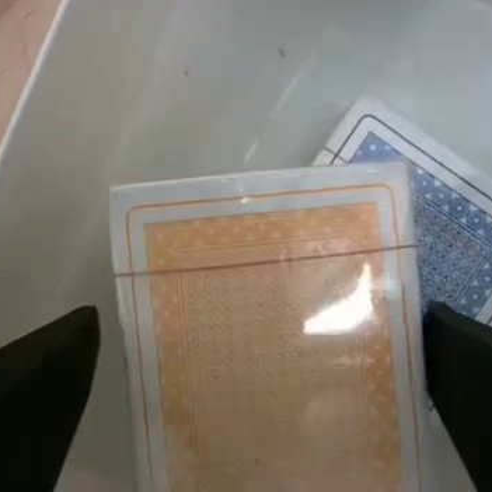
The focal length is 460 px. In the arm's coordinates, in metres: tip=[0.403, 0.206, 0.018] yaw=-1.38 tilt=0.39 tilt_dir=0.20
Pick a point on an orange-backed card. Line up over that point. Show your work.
Orange-backed card: pixel (268, 337)
Spot straight below the gripper: (256, 323)
Gap right in the picture ≈ 0.001 m
Gap up in the picture ≈ -0.001 m
Picture right, in the arm's axes = (cos(yaw), sin(yaw)) = (cos(-1.38), sin(-1.38)) = (0.190, -0.982)
Picture up, in the arm's axes = (-sin(yaw), cos(yaw)) = (0.982, 0.190)
Move = gap right × picture right + gap up × picture up = 0.001 × (0.190, -0.982) + (-0.001) × (0.982, 0.190) = (-0.001, -0.001) m
Target = tip + move = (0.403, 0.206) + (-0.001, -0.001) = (0.402, 0.205) m
Distance to move = √((-0.001)² + (-0.001)²) = 0.001 m
Lined up to begin with (within 0.02 m)? 0.001 < 0.02, so yes
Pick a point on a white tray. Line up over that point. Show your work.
White tray: pixel (84, 170)
Spot straight below the gripper: (256, 323)
Gap right in the picture ≈ -0.048 m
Gap up in the picture ≈ 0.042 m
Picture right, in the arm's axes = (cos(yaw), sin(yaw)) = (cos(-1.38), sin(-1.38)) = (0.190, -0.982)
Picture up, in the arm's axes = (-sin(yaw), cos(yaw)) = (0.982, 0.190)
Move = gap right × picture right + gap up × picture up = -0.048 × (0.190, -0.982) + 0.042 × (0.982, 0.190) = (0.032, 0.055) m
Target = tip + move = (0.403, 0.206) + (0.032, 0.055) = (0.435, 0.261) m
Distance to move = √(0.032² + 0.055²) = 0.064 m
Lined up to begin with (within 0.02 m)? 0.064 ≥ 0.02, so no
